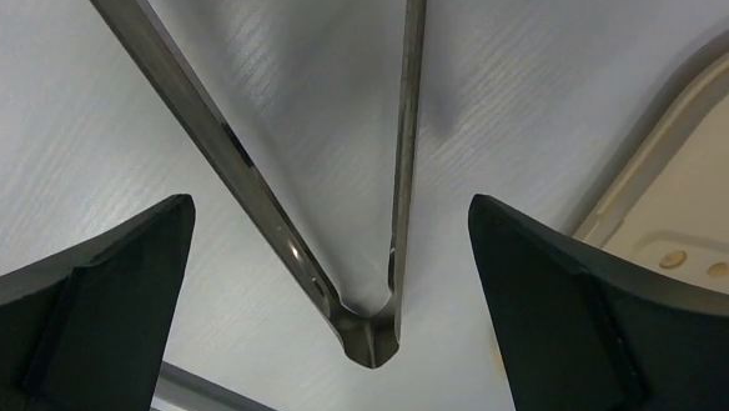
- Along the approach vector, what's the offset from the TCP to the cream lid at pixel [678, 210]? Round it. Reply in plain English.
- Only counting the approach direction, the cream lid at pixel [678, 210] is forward of the fingertip plane by 1 cm.
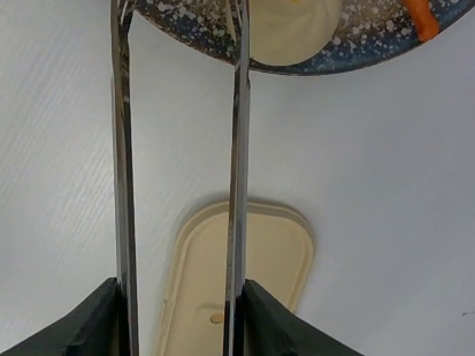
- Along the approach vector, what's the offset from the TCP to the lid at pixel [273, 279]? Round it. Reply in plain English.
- Only counting the approach direction, the lid at pixel [273, 279] is forward of the fingertip plane by 10 cm.
